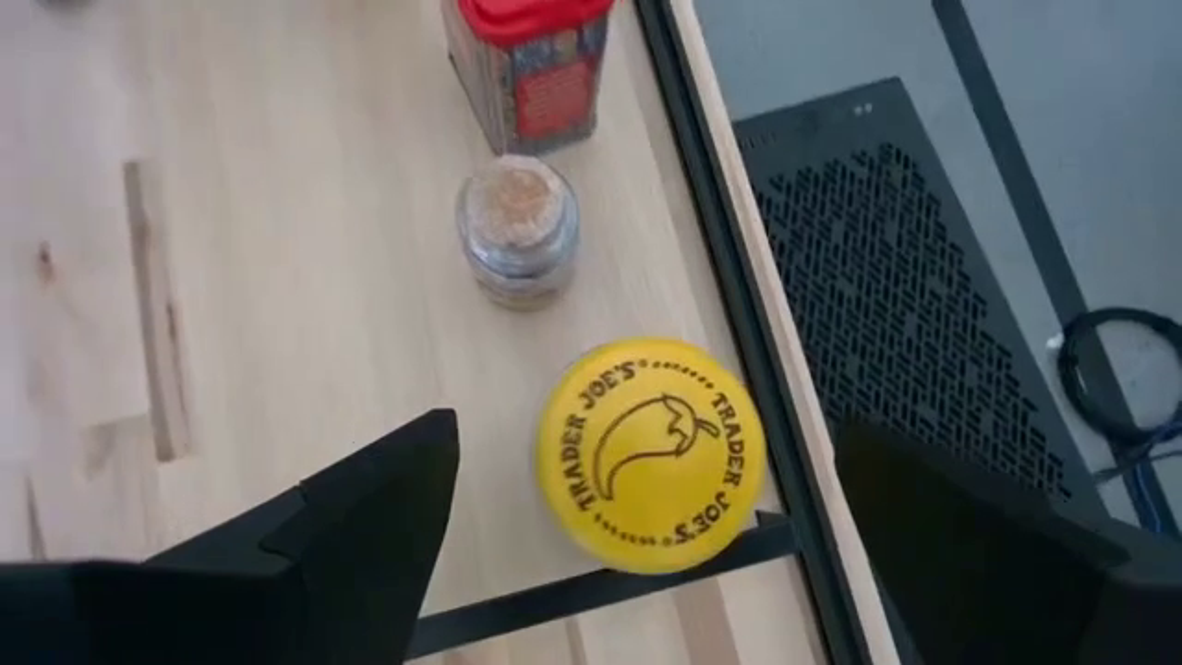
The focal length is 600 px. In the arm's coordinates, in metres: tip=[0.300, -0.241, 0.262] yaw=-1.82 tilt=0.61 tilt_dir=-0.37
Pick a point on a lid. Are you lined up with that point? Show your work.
Lid: pixel (651, 433)
Where the gripper would land, going straight down: (640, 444)
Error right in the image: about 0.001 m
Error up in the image: about 0.002 m
Image right, in the arm's axes = (cos(yaw), sin(yaw)) = (cos(-1.82), sin(-1.82)) = (-0.247, -0.969)
Image up, in the arm's axes = (-sin(yaw), cos(yaw)) = (0.969, -0.247)
Move = error right * image right + error up * image up = 0.001 * (-0.247, -0.969) + 0.002 * (0.969, -0.247) = (0.002, -0.001) m
Goal = tip + move = (0.300, -0.241) + (0.002, -0.001) = (0.302, -0.242) m
Distance to move = sqrt(0.002^2 + (-0.001)^2) = 0.002 m
Lined up (within 0.02 m)? 0.002 < 0.02, so yes
